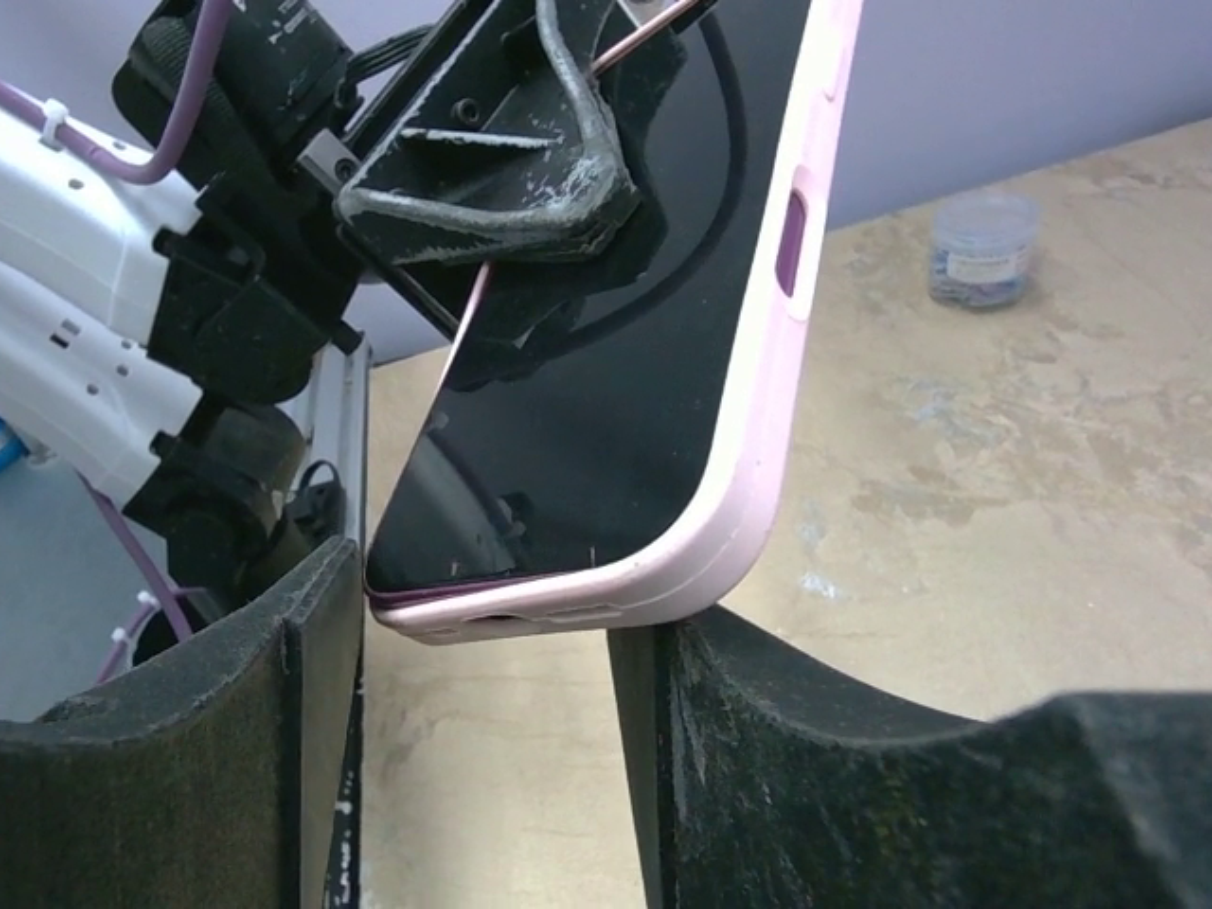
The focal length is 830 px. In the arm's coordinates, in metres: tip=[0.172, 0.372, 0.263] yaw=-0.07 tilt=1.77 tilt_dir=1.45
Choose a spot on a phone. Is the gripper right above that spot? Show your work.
Phone: pixel (578, 519)
Spot straight below the gripper: (482, 551)
Error right in the picture ≈ 0.022 m
Error up in the picture ≈ -0.032 m (measured parallel to the ground, though from here the point appears above the landing spot)
Picture right, in the arm's axes = (cos(yaw), sin(yaw)) = (cos(-0.07), sin(-0.07)) = (0.998, -0.070)
Picture up, in the arm's axes = (-sin(yaw), cos(yaw)) = (0.070, 0.998)
Move = error right · picture right + error up · picture up = 0.022 · (0.998, -0.070) + (-0.032) · (0.070, 0.998) = (0.020, -0.033) m
New position = tip + move = (0.172, 0.372) + (0.020, -0.033) = (0.192, 0.339) m
Length of the move = √(0.020² + (-0.033)²) = 0.039 m
Lined up (within 0.02 m)? 0.039 ≥ 0.02, so no
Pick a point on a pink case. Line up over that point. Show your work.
Pink case: pixel (661, 586)
Spot straight below the gripper: (482, 551)
Error right in the picture ≈ 0.030 m
Error up in the picture ≈ -0.044 m
Picture right, in the arm's axes = (cos(yaw), sin(yaw)) = (cos(-0.07), sin(-0.07)) = (0.998, -0.070)
Picture up, in the arm's axes = (-sin(yaw), cos(yaw)) = (0.070, 0.998)
Move = error right · picture right + error up · picture up = 0.030 · (0.998, -0.070) + (-0.044) · (0.070, 0.998) = (0.027, -0.046) m
New position = tip + move = (0.172, 0.372) + (0.027, -0.046) = (0.199, 0.326) m
Length of the move = √(0.027² + (-0.046)²) = 0.053 m
Already lined up (within 0.02 m)? 0.053 ≥ 0.02, so no
